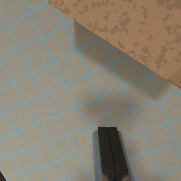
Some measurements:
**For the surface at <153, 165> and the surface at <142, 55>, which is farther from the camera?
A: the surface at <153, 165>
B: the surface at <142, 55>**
A

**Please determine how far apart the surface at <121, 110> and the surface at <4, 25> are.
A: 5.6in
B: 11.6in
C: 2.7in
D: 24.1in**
A

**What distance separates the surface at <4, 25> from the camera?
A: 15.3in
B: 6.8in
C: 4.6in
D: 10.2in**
B

